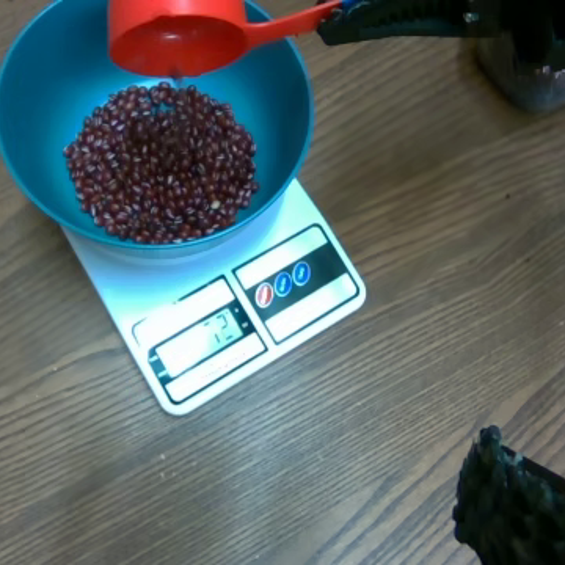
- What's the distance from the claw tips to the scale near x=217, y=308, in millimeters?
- 227 mm
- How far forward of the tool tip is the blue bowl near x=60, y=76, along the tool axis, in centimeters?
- 25.8 cm
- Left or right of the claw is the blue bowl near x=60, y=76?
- left
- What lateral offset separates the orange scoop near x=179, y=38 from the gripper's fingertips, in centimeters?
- left by 2.1 cm
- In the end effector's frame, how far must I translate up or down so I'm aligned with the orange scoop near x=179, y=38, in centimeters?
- up by 7.1 cm
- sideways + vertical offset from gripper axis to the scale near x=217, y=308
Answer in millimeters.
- left by 6 mm; down by 84 mm
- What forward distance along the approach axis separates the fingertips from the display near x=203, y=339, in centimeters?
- 19.9 cm
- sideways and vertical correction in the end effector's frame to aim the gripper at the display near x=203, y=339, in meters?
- left by 0.015 m; down by 0.099 m
